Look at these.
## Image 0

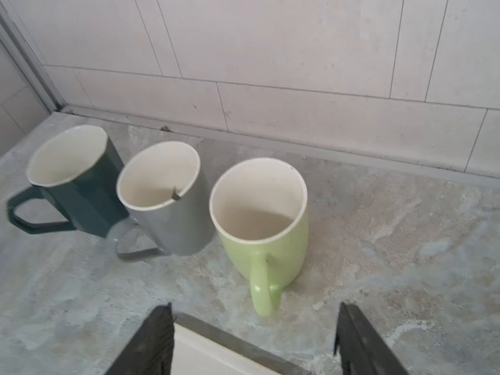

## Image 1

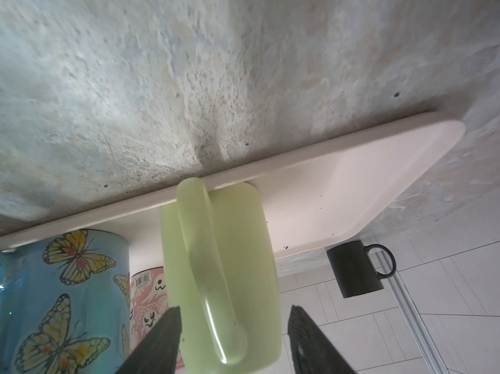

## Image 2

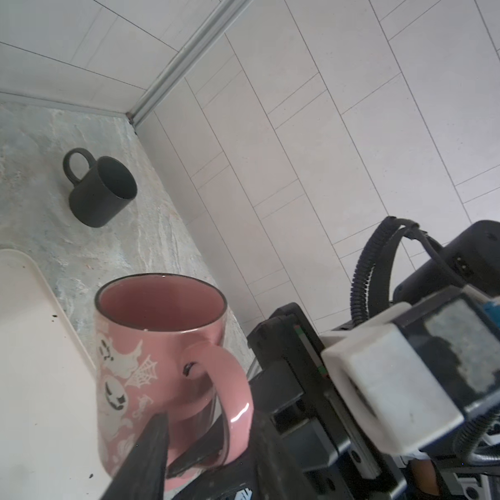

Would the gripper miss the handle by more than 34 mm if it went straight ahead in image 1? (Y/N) N.
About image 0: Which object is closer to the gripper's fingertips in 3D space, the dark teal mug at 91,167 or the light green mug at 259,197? The light green mug.
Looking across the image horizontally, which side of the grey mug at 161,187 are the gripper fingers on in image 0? Right.
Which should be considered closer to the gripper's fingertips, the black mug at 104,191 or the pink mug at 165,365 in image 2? The pink mug.
